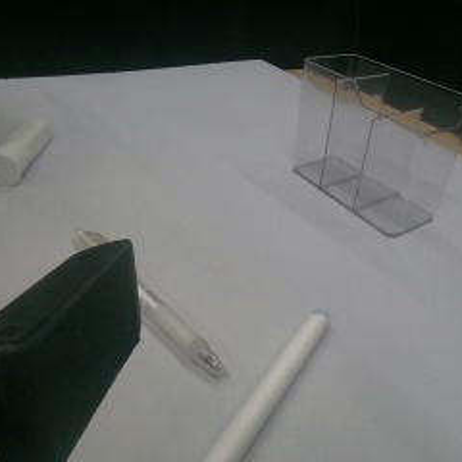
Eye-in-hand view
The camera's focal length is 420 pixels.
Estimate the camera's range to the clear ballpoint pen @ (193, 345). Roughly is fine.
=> 0.22 metres
